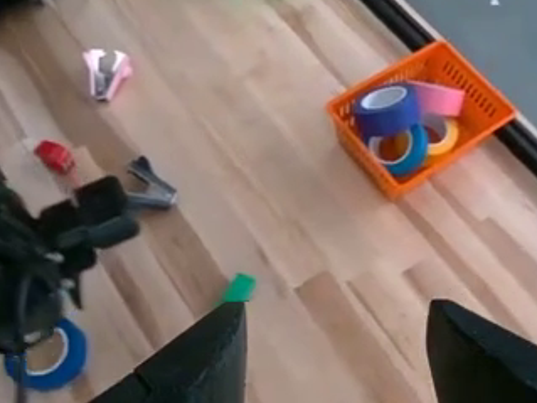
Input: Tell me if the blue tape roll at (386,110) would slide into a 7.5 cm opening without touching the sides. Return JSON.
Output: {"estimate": true}
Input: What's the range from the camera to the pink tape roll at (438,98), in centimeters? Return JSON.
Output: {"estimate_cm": 53.4}
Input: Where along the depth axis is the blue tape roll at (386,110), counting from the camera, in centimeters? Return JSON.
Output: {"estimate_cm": 49.4}
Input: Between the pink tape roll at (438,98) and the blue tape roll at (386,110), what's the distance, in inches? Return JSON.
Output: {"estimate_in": 2.9}
